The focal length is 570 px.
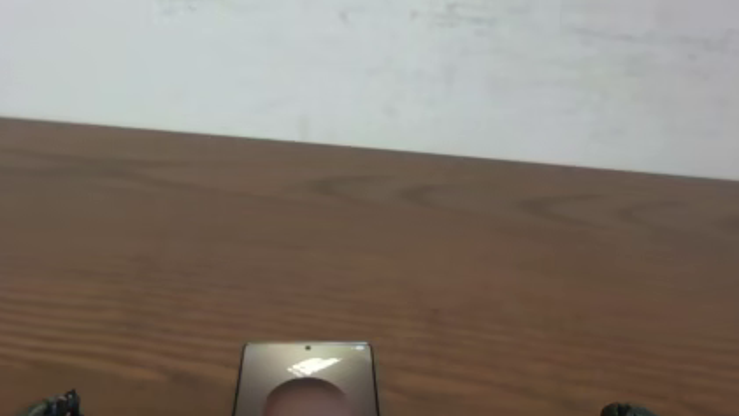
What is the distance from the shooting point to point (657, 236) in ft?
1.67

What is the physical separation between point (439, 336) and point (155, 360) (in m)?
0.17

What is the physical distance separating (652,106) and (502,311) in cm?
33.7

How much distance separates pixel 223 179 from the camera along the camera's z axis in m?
0.52

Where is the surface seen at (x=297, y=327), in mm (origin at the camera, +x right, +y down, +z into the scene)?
(-46, 76, 357)

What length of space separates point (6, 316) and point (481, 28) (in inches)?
18.04

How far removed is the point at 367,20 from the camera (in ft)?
1.79

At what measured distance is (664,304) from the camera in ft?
1.37

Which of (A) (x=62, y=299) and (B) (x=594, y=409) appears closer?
(B) (x=594, y=409)

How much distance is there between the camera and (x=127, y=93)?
0.58m

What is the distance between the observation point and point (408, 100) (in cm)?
58.5

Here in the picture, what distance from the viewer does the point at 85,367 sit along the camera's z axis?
0.31 metres

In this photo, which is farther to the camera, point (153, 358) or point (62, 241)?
point (62, 241)

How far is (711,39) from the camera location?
569 mm

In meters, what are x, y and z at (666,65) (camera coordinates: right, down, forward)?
(0.295, -0.141, 0.579)

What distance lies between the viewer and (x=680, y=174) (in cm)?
63.7

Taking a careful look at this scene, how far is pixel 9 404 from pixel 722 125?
675mm

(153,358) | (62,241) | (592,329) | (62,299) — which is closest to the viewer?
(153,358)

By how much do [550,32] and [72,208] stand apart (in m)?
0.46

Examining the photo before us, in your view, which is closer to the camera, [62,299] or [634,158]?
[62,299]

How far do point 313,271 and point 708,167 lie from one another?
0.48 meters

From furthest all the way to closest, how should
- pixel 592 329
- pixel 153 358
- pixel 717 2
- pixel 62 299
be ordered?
pixel 717 2
pixel 592 329
pixel 62 299
pixel 153 358

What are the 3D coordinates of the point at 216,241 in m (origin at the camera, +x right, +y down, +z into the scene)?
(-0.116, 0.026, 0.431)
